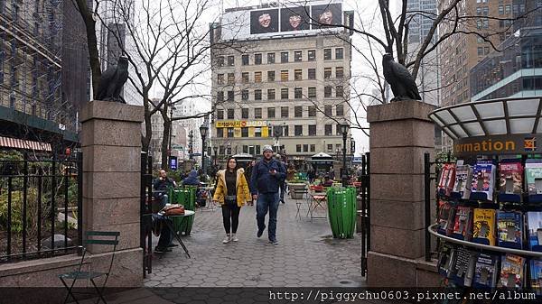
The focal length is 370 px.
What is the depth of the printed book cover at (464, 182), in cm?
305.5
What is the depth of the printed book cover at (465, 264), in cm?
295.7
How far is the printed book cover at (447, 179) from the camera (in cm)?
333.7
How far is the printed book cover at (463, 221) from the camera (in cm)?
303.7
